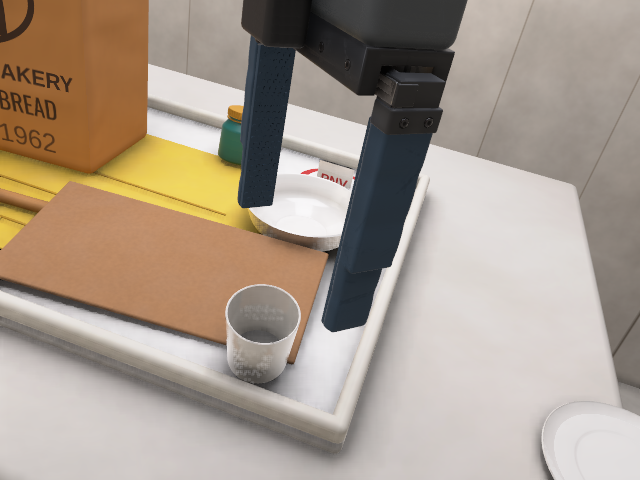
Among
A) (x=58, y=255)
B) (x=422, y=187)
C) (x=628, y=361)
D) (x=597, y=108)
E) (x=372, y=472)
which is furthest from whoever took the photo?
(x=628, y=361)

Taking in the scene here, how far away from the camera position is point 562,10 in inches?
52.33

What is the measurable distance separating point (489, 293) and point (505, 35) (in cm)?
86.7

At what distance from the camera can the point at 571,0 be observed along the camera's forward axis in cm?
131.4

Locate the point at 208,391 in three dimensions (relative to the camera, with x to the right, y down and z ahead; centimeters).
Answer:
(-10.7, 14.5, 53.5)

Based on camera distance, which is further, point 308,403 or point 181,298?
point 181,298

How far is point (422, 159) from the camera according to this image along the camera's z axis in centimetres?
25.0

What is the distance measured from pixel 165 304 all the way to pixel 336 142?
24.56 inches

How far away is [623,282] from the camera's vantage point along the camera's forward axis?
5.298 ft

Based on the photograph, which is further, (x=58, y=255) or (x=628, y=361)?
(x=628, y=361)

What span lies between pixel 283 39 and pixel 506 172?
3.290 feet

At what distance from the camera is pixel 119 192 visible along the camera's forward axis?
31.73 inches

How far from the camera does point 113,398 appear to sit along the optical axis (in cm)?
53.6

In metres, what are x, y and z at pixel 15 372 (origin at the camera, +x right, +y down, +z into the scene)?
(-0.295, 0.128, 0.541)

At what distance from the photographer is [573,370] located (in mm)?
687

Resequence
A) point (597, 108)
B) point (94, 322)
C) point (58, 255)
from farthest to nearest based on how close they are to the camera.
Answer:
point (597, 108), point (58, 255), point (94, 322)

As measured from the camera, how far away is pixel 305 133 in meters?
1.153

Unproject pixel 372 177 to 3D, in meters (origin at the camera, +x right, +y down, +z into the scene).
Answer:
(0.023, -0.028, 0.246)

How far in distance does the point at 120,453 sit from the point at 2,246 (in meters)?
0.320

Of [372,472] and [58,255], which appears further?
[58,255]

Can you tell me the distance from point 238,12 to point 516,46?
75.4 centimetres

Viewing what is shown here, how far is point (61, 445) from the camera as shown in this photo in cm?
48.7

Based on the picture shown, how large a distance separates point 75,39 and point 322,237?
0.411 meters
